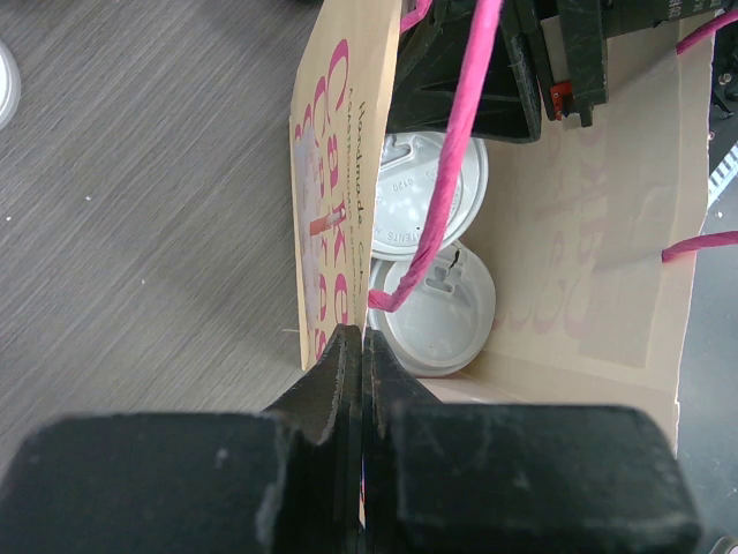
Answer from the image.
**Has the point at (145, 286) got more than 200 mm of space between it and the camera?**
Yep

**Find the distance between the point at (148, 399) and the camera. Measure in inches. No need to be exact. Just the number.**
14

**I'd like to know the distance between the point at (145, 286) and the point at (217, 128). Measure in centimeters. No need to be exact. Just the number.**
13

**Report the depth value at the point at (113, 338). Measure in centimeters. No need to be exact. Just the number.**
35

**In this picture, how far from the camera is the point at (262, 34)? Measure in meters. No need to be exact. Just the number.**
0.35

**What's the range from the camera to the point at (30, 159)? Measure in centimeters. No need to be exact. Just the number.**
33

